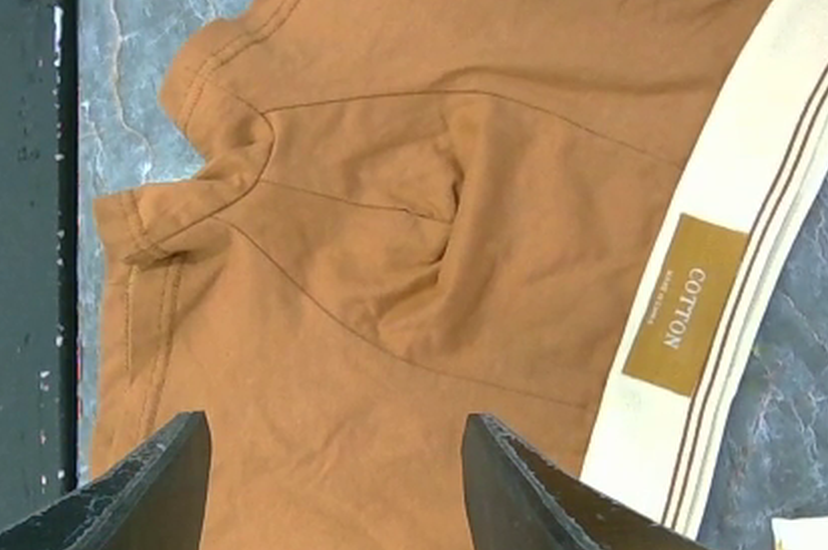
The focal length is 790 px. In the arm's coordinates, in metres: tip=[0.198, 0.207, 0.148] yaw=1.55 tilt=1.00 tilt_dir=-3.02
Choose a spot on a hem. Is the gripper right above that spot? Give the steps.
Hem: at (772, 135)
Where the gripper would land: (416, 434)
Error right in the image ≈ 0.122 m
Error up in the image ≈ 0.099 m
Image right, in the arm's axes = (cos(yaw), sin(yaw)) = (cos(1.55), sin(1.55)) = (0.021, 1.000)
Image up, in the arm's axes = (-sin(yaw), cos(yaw)) = (-1.000, 0.021)
Move = error right × image right + error up × image up = 0.122 × (0.021, 1.000) + 0.099 × (-1.000, 0.021) = (-0.096, 0.124) m
Goal = tip + move = (0.198, 0.207) + (-0.096, 0.124) = (0.102, 0.331) m
Distance to move = √((-0.096)² + 0.124²) = 0.157 m
Lined up (within 0.02 m)? 0.157 ≥ 0.02, so no
